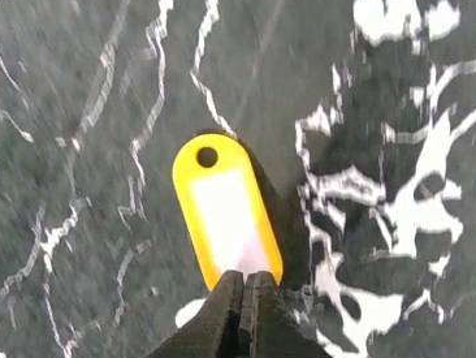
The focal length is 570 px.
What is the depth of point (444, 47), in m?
0.134
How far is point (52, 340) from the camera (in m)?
0.208
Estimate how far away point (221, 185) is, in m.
0.155
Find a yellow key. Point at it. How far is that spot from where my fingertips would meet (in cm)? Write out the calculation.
Where the fingertips would meet: at (245, 283), depth ≈ 14.9 cm
Yellow key: at (230, 229), depth ≈ 15.7 cm
Ahead = object depth − fingertip depth = 15.7 − 14.9 = 0.8 cm
Right of the fingertips ≈ -0.5 cm
Down from the fingertips ≈ -1.4 cm
Straight-line distance = √(ahead² + right² + down²) = √(0.8² + (-0.5)² + (-1.4)²) = 1.7 cm
